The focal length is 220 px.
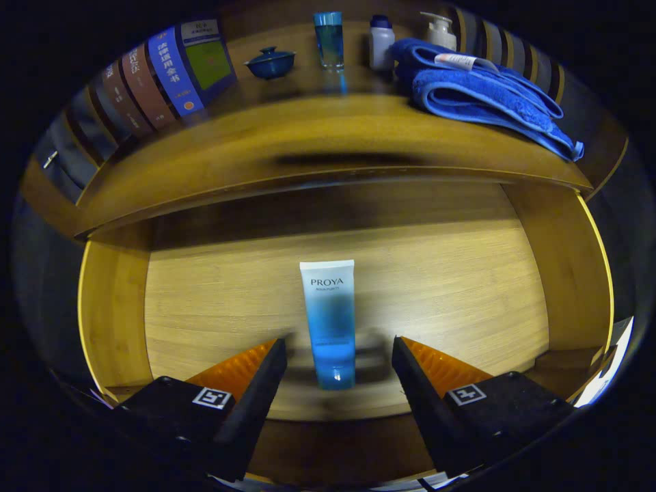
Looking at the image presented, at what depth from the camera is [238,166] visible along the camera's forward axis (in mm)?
111

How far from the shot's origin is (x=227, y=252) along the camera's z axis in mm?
222

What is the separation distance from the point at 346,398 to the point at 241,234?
21.6 cm

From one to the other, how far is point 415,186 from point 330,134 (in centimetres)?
15.3

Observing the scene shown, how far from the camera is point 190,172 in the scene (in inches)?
4.61

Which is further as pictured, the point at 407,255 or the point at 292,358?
the point at 407,255

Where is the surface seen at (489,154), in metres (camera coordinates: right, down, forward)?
(0.098, -0.066, 0.099)

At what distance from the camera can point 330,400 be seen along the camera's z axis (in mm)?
157

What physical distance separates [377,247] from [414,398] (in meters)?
0.156

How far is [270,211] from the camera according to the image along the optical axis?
9.28 inches

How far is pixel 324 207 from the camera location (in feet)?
0.758

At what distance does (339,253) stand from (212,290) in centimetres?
13.8

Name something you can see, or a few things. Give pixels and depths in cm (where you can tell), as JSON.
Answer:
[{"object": "pulled-out wooden drawer", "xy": [115, 307]}, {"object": "blue-and-white cosmetic tube", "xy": [329, 321]}, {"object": "lidded blue cup", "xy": [270, 63]}, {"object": "glass", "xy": [329, 40]}, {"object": "folded blue towel", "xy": [484, 96]}, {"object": "countertop", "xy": [305, 136], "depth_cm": 11.7}]

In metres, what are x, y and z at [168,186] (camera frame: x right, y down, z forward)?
(-0.105, -0.046, 0.115)

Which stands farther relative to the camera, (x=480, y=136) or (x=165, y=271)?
(x=165, y=271)

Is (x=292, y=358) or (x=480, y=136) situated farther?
(x=292, y=358)

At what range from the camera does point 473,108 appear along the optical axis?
106mm

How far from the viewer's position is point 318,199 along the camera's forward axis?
0.235m
